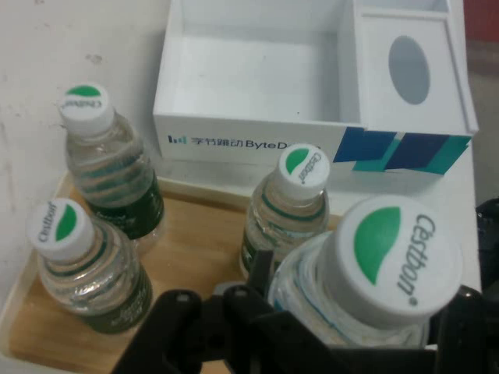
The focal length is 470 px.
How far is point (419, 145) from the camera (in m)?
0.447
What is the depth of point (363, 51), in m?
0.480
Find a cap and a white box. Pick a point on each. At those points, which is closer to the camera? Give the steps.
Cap: at (59, 227), depth ≈ 25.3 cm
White box: at (359, 79), depth ≈ 45.5 cm
Comparison: 25.3 < 45.5
Answer: cap
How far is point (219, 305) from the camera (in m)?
0.132
